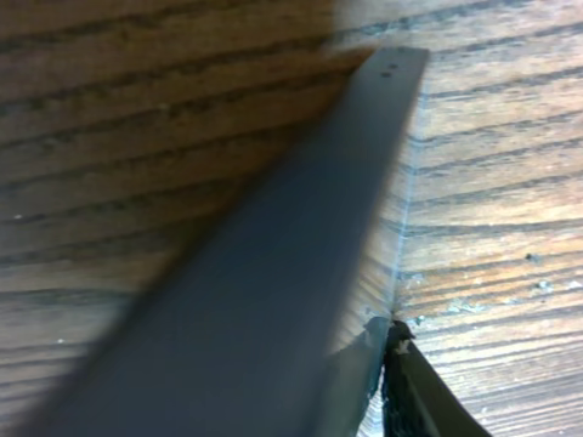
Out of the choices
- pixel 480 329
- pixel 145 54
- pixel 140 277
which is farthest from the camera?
pixel 480 329

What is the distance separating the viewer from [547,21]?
0.206 feet

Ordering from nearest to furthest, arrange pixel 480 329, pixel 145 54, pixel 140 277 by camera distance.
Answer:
pixel 145 54, pixel 140 277, pixel 480 329

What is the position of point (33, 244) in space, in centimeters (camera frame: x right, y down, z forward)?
(-4.7, 0.5, 7.5)

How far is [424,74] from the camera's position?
6.5 centimetres

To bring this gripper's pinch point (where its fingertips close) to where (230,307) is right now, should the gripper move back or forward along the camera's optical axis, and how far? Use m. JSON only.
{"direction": "back", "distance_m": 0.020}

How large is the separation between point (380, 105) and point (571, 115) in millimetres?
41

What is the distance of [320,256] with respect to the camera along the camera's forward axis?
0.07 meters

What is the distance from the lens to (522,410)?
0.429 ft

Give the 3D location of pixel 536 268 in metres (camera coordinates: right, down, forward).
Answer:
(0.061, 0.013, 0.094)

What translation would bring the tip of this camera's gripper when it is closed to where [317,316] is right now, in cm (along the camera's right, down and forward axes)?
(-0.1, -1.5, -1.7)

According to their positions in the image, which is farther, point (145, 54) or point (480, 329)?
point (480, 329)

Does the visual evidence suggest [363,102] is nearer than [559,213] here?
Yes

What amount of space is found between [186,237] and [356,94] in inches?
1.62

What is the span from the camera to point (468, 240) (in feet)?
0.28

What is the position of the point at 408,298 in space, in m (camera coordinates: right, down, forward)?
(0.028, 0.019, 0.094)

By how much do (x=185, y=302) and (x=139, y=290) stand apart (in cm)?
1.3

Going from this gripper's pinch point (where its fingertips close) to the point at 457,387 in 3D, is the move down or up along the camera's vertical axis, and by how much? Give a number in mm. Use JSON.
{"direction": "down", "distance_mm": 18}

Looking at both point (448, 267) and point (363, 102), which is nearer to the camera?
point (363, 102)

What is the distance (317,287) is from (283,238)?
12 mm

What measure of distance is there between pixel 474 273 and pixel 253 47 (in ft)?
0.23

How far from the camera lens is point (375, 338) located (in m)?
0.09

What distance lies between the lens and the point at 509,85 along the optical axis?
2.68 inches

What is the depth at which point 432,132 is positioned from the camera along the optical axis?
2.81 inches

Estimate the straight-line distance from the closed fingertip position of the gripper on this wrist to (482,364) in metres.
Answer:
0.05

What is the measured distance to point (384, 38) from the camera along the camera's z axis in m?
0.06

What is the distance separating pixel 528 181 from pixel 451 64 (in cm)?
3.3
